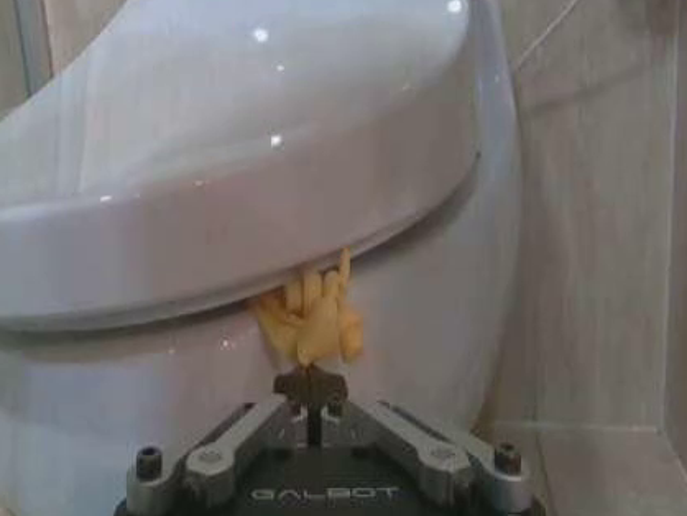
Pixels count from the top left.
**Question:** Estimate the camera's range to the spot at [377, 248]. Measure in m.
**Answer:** approx. 0.250 metres

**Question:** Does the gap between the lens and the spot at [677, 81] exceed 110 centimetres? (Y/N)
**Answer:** N

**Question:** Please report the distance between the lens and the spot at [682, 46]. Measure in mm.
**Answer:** approx. 736 millimetres

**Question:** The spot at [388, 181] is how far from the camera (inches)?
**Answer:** approx. 9.8 inches

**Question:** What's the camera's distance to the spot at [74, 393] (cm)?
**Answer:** approx. 21.6 centimetres

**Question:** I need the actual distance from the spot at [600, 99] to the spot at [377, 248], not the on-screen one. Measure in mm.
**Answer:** approx. 665 millimetres

